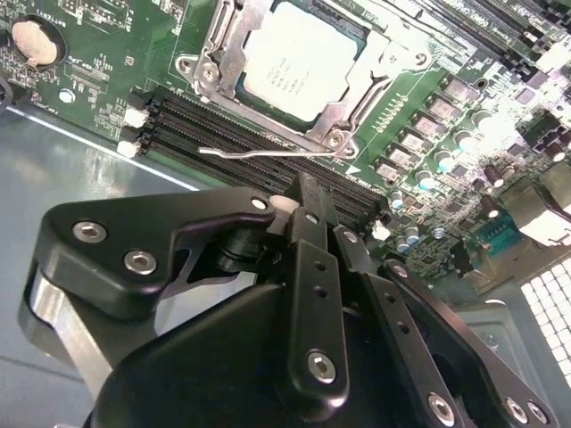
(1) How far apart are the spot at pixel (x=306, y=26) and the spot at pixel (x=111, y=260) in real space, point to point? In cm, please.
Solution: approximately 12.7 centimeters
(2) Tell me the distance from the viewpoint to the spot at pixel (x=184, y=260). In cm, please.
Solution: approximately 9.4 centimeters
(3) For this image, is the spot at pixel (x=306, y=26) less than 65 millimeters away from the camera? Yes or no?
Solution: no
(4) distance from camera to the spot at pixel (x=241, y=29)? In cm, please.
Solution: approximately 15.2 centimeters
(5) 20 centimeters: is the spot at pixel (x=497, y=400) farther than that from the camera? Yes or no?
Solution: no
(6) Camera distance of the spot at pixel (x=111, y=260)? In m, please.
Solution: approximately 0.067 meters
